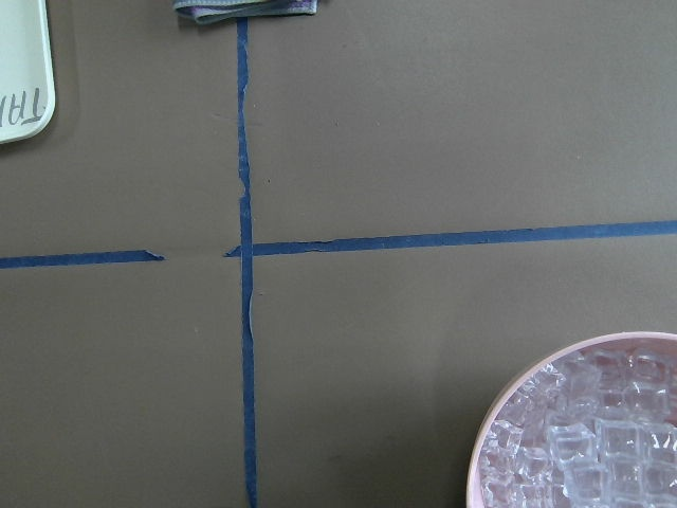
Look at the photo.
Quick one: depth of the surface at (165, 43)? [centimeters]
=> About 43.7 cm.
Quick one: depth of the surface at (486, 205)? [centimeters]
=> About 38.9 cm.
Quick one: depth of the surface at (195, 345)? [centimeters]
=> About 41.5 cm.
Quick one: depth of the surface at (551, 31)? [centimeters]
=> About 39.0 cm.
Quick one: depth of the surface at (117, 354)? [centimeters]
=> About 42.4 cm.
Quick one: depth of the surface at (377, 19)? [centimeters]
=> About 41.1 cm.
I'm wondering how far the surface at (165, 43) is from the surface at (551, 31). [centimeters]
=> Somewhere around 32.9 cm.
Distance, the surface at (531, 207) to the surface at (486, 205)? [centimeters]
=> ~3.5 cm
